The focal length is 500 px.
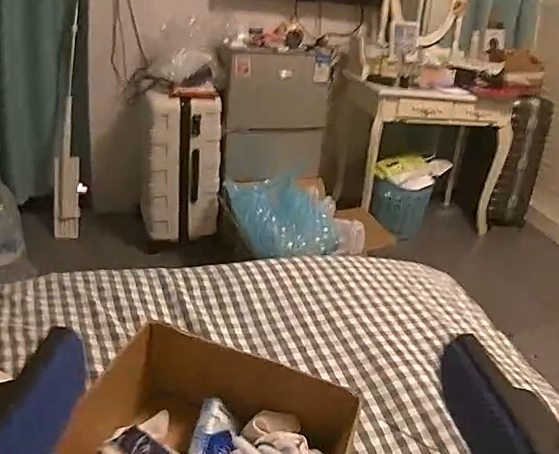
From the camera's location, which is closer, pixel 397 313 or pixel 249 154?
pixel 397 313

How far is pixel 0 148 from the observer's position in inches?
76.67

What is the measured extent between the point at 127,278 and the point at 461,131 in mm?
2105

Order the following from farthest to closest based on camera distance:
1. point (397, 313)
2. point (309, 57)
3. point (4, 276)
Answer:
point (309, 57), point (4, 276), point (397, 313)

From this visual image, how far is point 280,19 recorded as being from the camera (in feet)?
6.572

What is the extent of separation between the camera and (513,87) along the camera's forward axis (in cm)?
203.9

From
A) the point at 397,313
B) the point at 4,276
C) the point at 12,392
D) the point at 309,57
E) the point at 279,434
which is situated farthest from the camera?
the point at 309,57

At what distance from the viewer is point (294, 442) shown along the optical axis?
0.407m

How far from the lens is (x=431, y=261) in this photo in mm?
2051

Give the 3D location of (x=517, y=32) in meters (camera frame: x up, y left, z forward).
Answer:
(1.007, -1.269, 2.289)

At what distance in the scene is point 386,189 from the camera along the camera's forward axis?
2.091m

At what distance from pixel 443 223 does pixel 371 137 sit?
26.76 inches

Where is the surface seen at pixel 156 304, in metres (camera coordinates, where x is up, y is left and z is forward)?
(-0.102, 0.160, 0.638)

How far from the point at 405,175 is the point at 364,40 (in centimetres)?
61.7

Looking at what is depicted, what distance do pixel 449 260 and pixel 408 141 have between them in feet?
1.976

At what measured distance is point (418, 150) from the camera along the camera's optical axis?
2351 millimetres

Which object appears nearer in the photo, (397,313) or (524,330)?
(397,313)

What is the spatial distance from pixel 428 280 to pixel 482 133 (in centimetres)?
175.6

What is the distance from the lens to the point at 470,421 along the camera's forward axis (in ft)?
0.340

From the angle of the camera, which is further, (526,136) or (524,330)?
(526,136)

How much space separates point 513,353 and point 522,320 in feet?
4.090

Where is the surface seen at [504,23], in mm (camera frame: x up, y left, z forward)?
(1035, -1177, 2252)

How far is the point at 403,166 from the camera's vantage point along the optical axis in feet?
7.097
